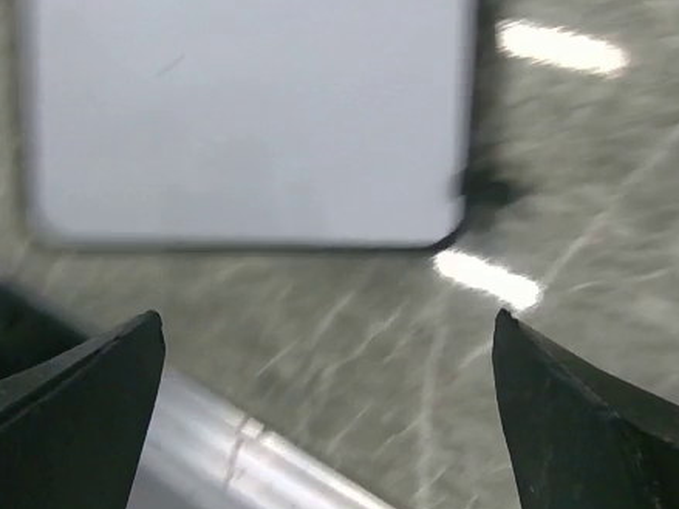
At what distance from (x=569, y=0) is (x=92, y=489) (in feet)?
0.966

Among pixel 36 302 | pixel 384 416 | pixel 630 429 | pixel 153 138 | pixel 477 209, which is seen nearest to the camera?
pixel 630 429

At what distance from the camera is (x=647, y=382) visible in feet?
0.976

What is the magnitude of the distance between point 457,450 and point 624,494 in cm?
29.4

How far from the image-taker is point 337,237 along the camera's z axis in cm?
30.0

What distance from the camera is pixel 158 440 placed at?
1.626 feet

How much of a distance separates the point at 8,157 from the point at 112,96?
13.63 inches

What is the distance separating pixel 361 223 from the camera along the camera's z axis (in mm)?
301

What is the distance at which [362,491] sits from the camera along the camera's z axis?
0.396m

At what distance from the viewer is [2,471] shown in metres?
0.082

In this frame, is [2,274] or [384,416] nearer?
[384,416]

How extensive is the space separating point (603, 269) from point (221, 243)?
0.189 metres

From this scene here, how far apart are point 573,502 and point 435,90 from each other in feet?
0.777

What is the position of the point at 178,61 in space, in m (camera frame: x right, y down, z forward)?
(-0.073, -0.088, 0.277)

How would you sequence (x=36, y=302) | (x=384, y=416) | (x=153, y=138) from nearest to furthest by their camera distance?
1. (x=153, y=138)
2. (x=384, y=416)
3. (x=36, y=302)

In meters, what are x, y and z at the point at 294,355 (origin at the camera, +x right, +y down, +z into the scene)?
(-0.030, 0.068, 0.411)

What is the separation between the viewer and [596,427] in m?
0.086

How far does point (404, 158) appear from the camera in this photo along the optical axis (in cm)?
30.1

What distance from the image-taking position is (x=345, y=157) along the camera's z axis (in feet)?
0.972

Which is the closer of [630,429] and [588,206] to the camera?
[630,429]

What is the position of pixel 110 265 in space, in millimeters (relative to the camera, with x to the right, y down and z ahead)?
(-188, 9, 500)

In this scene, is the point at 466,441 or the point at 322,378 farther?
the point at 322,378

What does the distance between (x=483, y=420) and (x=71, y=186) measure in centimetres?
25.0
